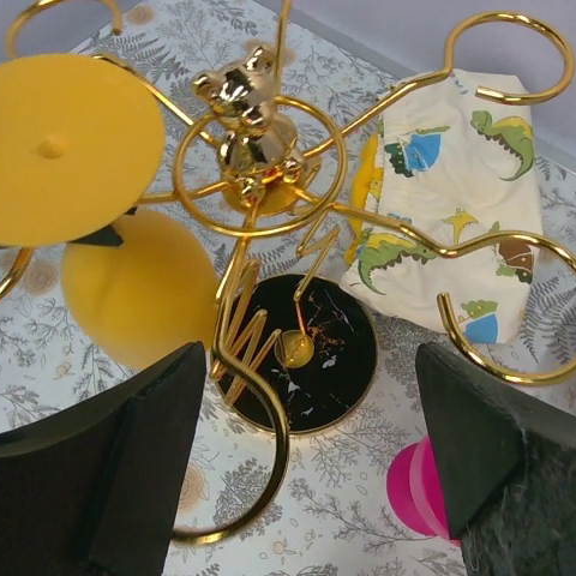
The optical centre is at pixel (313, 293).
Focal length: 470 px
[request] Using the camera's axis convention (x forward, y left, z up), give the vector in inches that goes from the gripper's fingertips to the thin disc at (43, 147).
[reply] 0.0, 3.4, 2.6
